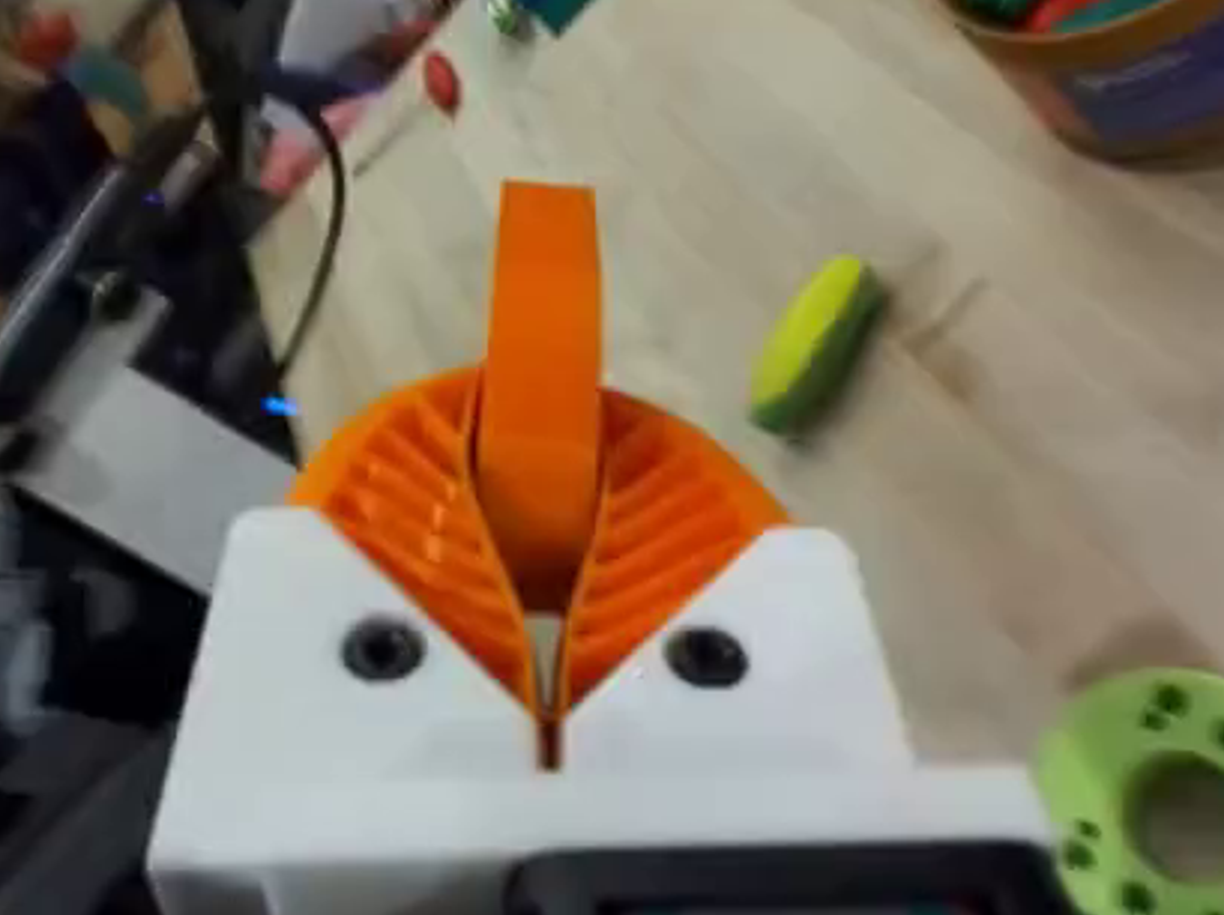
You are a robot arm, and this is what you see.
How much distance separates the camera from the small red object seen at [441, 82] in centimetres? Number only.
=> 90.2
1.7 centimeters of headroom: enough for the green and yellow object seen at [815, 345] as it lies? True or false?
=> False
